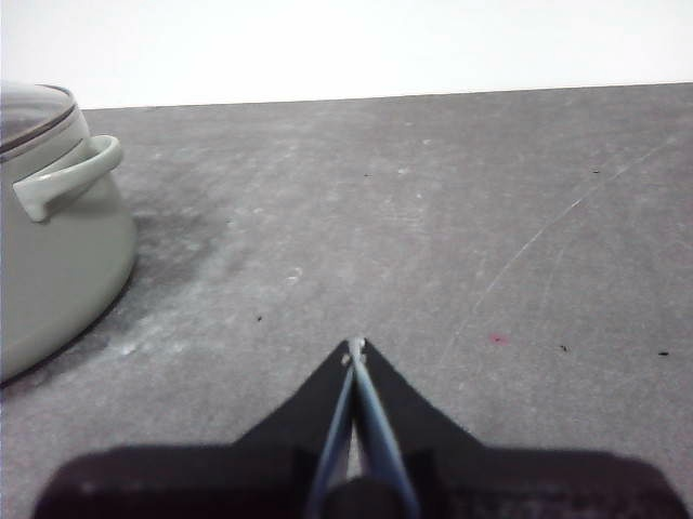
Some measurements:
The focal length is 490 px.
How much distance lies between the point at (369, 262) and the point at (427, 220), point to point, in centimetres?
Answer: 7.9 cm
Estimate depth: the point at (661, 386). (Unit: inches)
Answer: 10.2 in
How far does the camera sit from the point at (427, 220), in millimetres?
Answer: 429 mm
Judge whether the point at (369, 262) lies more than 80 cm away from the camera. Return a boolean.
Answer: false
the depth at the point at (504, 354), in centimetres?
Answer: 28.8 cm
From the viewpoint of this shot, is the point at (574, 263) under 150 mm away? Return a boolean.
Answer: false
